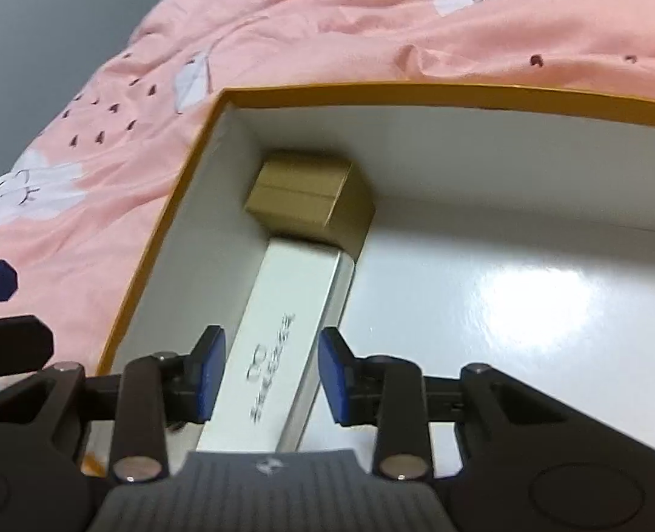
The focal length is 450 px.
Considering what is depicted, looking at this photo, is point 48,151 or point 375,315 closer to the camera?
point 375,315

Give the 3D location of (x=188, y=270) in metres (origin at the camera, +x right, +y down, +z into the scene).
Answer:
(-0.075, 0.003, 0.239)

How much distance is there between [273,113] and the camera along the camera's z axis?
0.785ft

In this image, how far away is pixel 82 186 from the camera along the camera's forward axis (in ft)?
1.25

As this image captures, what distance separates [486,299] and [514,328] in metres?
0.02

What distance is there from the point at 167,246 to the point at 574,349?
0.23 meters

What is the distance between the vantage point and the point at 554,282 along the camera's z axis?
0.24m

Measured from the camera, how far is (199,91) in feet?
1.18

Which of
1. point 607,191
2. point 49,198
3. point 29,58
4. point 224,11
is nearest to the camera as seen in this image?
point 607,191

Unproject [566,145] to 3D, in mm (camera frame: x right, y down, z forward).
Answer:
(113, -53, 186)

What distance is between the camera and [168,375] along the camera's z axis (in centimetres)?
9.9

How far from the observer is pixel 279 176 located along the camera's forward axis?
0.27m

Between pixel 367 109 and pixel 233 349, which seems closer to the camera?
pixel 367 109

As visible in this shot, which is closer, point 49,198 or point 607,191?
point 607,191

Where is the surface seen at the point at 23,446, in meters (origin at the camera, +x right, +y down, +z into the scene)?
(-0.045, 0.029, 0.054)

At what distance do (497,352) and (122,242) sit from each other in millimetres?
241

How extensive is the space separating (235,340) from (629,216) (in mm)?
249

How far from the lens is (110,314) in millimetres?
245

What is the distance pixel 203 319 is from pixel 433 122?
0.542 ft

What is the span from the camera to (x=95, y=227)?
1.032 feet

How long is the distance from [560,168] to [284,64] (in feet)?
0.71

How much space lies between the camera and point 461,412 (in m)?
0.09

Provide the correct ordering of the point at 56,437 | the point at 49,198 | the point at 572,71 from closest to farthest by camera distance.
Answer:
the point at 56,437 → the point at 572,71 → the point at 49,198
